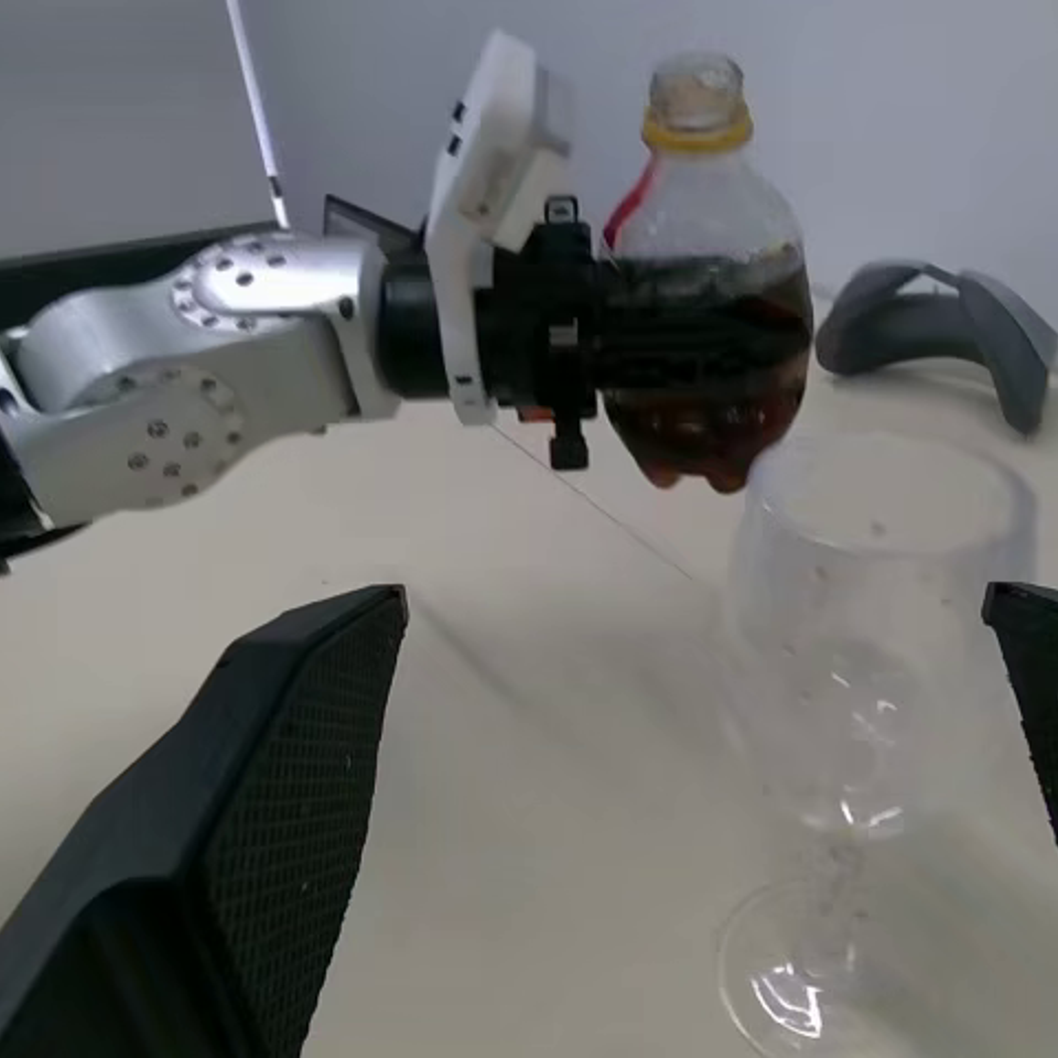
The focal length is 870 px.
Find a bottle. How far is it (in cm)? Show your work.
Location: (702, 230)
Edges: (625, 274), (805, 271)
Size in pixels = √((805 − 625)² + (274 − 271)²) = 180 px
Physical size ≈ 5.9 cm
Depth = focal length × physical size / size in pixels = 870 × 5.9 / 180 = 28.5 cm
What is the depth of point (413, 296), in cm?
27.6
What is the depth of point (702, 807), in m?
0.331
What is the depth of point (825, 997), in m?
0.267
